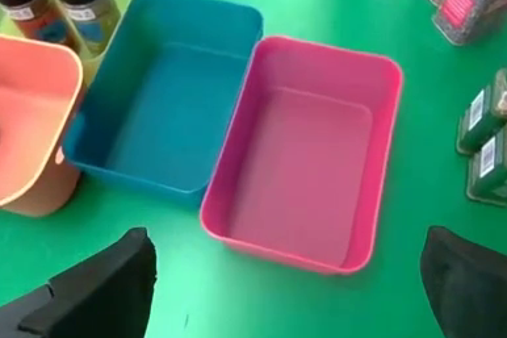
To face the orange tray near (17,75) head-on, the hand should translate nine inches to the left and zero inches up.
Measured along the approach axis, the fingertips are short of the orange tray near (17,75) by thirteen inches.
